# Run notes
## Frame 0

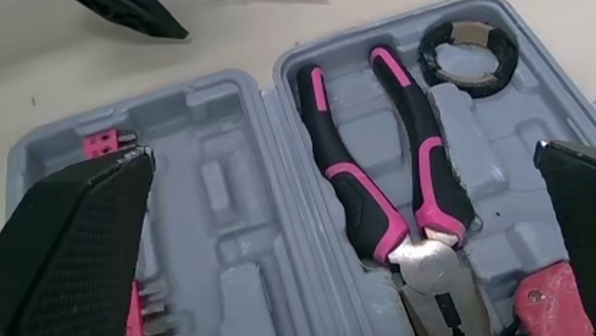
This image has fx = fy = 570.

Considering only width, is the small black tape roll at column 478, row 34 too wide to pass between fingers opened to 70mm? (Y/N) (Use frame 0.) N
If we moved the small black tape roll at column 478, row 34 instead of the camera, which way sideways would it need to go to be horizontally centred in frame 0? left
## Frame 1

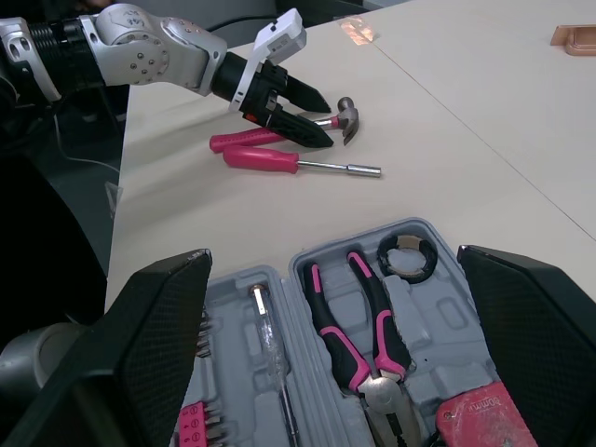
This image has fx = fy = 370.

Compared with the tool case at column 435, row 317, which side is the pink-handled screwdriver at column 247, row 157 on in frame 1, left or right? left
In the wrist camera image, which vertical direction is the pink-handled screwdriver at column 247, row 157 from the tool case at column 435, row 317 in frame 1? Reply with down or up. up
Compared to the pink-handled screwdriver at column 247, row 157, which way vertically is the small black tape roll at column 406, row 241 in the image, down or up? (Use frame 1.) down
